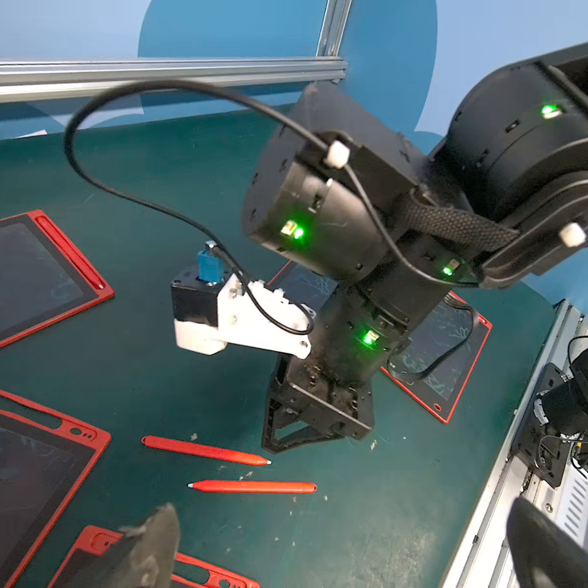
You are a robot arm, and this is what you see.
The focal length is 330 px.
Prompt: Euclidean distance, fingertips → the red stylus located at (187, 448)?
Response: Close to 25.7 centimeters.

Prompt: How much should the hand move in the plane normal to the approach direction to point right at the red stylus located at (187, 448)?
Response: It's 14.2 centimeters to the left and 14.5 centimeters down.

